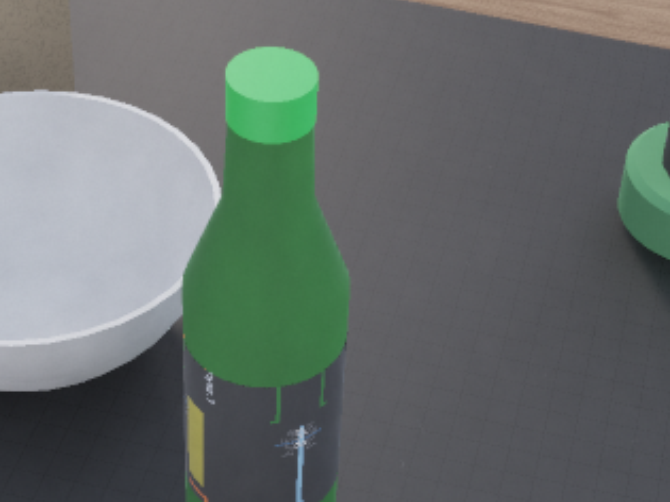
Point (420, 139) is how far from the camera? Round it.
91 cm

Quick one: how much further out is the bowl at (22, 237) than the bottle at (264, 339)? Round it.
23 cm

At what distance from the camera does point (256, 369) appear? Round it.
62 cm

